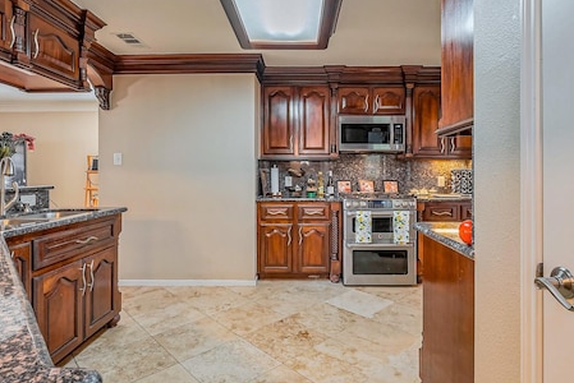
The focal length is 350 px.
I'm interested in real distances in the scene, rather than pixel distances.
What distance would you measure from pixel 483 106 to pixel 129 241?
3.51 m

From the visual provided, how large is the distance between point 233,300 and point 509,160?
2763 mm

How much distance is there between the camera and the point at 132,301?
10.7 feet

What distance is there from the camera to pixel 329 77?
12.6ft

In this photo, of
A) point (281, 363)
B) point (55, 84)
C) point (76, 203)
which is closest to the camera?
point (281, 363)

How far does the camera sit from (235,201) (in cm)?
361

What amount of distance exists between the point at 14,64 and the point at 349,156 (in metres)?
3.23

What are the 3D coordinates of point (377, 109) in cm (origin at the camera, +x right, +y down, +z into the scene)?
(104, -95, 391)

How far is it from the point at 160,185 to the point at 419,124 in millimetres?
2906

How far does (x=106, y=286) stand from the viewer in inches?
103

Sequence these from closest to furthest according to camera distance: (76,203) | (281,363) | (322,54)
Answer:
(281,363) < (322,54) < (76,203)

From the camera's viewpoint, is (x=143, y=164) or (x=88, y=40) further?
(x=143, y=164)

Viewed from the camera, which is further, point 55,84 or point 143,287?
point 143,287

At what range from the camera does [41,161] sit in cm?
610

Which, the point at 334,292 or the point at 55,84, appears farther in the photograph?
the point at 334,292

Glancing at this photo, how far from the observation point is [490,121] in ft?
3.48

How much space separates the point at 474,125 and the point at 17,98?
6.67 m

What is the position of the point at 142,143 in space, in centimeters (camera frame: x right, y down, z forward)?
(-146, -50, 360)

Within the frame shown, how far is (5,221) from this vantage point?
7.00 ft

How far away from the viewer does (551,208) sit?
83 cm

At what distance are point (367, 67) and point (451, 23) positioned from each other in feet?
8.33

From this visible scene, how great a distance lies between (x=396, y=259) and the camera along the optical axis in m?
3.63

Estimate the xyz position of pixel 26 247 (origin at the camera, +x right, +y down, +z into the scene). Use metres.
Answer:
(-1.34, 0.28, 1.89)
